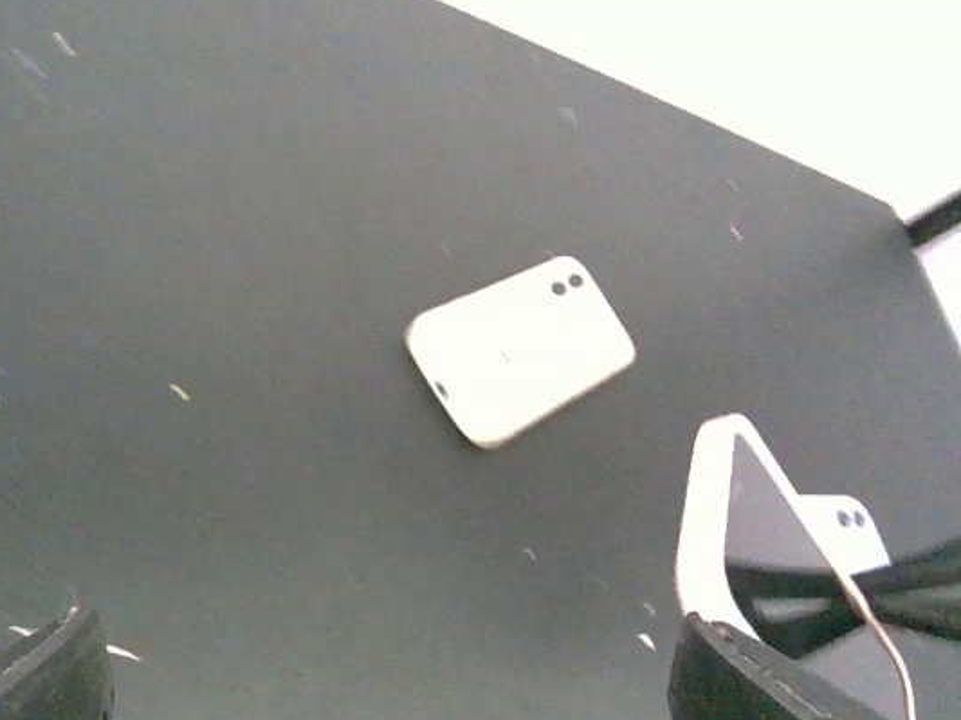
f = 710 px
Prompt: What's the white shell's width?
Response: ~8.1 cm

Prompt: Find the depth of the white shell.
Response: ~39.7 cm

